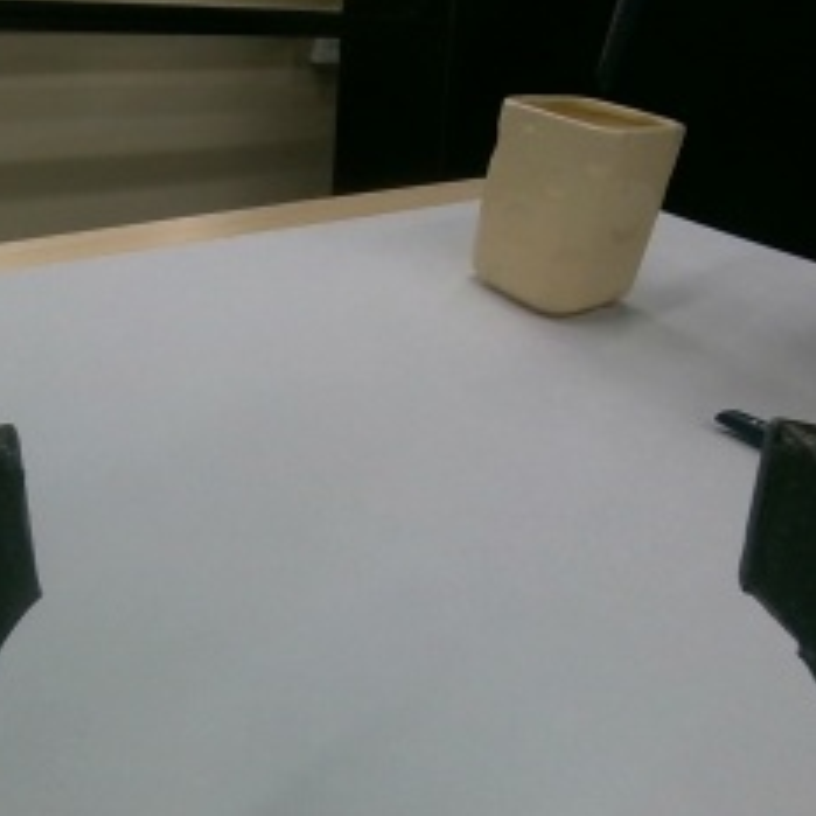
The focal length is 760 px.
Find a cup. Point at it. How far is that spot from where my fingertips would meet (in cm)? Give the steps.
Where the fingertips would meet: pixel (377, 453), depth ≈ 11.4 cm
Cup: pixel (586, 148), depth ≈ 39.1 cm
Ahead = object depth - fingertip depth = 39.1 - 11.4 = 27.7 cm
Right of the fingertips ≈ 13.2 cm
Down from the fingertips ≈ -13.9 cm
Total distance = sqrt(ahead^2 + right^2 + down^2) = sqrt(27.7^2 + 13.2^2 + (-13.9)^2) = 33.7 cm
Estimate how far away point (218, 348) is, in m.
0.369
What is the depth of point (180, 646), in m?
0.216
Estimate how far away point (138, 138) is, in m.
1.590
